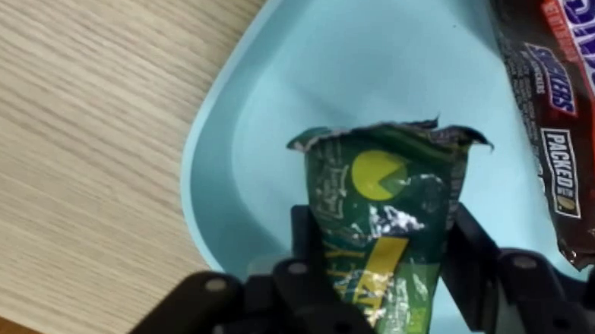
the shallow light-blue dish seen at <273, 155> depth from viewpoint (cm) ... 22.4
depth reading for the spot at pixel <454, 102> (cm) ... 21.6
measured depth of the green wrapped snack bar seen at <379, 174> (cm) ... 13.9
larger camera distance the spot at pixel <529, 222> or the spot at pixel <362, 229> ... spot at pixel <529, 222>
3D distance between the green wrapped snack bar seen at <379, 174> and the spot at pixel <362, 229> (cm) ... 1.5
